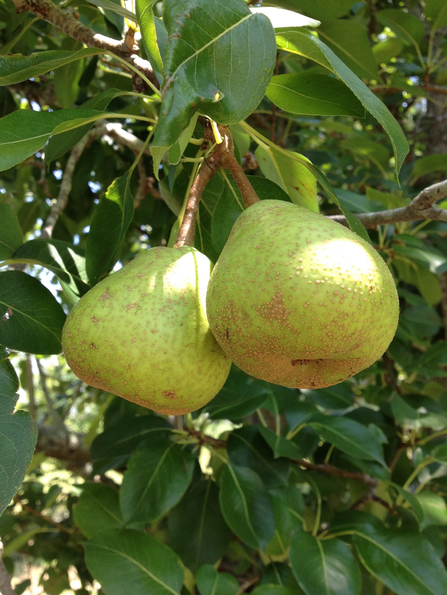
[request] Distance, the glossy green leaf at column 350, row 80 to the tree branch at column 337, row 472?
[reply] 32.2 centimetres
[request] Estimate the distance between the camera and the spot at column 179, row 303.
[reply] 26.9 centimetres
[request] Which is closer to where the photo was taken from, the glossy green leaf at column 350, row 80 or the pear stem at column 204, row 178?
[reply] the glossy green leaf
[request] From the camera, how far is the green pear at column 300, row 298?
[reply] 23.5 centimetres
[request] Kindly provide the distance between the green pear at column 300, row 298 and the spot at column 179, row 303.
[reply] 5.4 centimetres
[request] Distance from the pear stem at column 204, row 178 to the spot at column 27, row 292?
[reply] 9.4 centimetres
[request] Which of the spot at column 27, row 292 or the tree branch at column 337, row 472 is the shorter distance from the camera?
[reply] the spot at column 27, row 292
